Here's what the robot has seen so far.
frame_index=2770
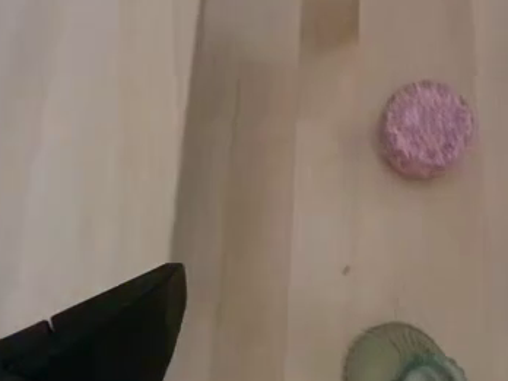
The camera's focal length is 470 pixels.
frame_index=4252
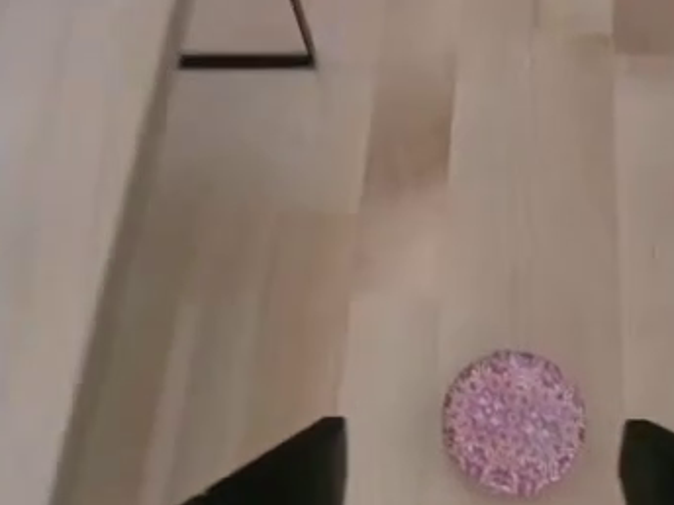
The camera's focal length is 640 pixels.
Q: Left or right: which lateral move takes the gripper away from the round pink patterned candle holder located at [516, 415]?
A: Left
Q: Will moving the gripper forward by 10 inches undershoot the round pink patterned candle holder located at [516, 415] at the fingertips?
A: No
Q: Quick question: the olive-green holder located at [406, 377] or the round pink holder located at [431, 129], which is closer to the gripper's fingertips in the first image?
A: The olive-green holder
